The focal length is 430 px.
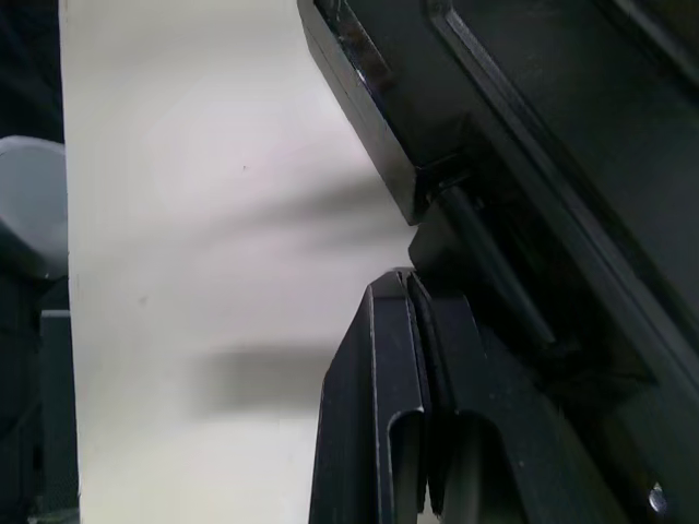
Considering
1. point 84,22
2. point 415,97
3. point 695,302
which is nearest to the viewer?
point 695,302

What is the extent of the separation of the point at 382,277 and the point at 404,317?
0.067ft

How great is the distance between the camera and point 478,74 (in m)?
0.084

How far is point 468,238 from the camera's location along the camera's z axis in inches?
3.03

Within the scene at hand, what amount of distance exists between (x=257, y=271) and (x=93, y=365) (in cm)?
4.8

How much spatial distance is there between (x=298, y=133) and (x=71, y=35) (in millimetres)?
95

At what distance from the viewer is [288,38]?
13.7 centimetres

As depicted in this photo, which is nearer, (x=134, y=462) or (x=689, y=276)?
(x=689, y=276)

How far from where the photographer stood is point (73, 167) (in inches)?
5.06

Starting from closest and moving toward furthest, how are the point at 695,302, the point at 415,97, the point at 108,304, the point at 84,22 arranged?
the point at 695,302
the point at 415,97
the point at 108,304
the point at 84,22

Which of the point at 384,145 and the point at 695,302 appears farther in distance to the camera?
the point at 384,145

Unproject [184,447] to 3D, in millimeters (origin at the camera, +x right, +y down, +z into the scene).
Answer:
(-38, 43, 100)

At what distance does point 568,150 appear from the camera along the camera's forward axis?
0.245 feet

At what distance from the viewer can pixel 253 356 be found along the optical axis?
0.105m

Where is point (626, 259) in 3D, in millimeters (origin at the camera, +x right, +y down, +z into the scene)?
(45, 0, 67)

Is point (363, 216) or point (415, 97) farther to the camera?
point (363, 216)

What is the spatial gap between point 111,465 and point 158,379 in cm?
2.2

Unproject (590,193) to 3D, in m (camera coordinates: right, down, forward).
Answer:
(0.041, -0.011, 0.072)

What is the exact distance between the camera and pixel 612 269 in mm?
67

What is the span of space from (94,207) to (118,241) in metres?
0.014

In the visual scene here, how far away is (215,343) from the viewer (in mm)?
107

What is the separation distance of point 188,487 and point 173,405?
0.019 m

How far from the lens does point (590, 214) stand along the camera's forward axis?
0.070 meters
